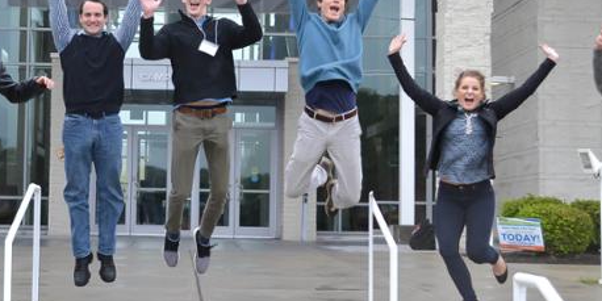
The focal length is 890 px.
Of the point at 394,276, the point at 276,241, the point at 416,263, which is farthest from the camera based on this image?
the point at 276,241

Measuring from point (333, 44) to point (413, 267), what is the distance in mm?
6095

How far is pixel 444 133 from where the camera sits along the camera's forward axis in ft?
21.7

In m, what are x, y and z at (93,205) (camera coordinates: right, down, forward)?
(-4.84, 1.29, 20.48)

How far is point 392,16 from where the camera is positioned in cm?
2188

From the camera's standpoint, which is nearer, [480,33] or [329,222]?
[480,33]

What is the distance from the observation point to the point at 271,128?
70.5 feet

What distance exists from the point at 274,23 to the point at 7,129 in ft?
22.9

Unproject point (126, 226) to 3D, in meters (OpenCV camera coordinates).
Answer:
(-4.22, 1.85, 21.31)

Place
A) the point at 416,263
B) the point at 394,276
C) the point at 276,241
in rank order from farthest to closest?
the point at 276,241 → the point at 416,263 → the point at 394,276

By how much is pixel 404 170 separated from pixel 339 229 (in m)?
4.97

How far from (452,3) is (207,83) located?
8.47 m

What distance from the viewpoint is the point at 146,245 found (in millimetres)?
16480

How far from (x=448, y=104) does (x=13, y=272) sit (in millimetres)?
6012

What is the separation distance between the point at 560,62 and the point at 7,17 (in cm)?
1268

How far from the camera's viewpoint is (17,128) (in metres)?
20.7

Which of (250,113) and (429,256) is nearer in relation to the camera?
(429,256)

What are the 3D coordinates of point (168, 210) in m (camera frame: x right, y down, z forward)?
(-1.03, 0.47, 6.91)

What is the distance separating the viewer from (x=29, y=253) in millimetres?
13512

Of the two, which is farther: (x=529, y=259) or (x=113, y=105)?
(x=529, y=259)

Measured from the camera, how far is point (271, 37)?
21.9 metres

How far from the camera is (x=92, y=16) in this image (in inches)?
256

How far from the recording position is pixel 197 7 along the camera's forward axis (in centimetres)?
661
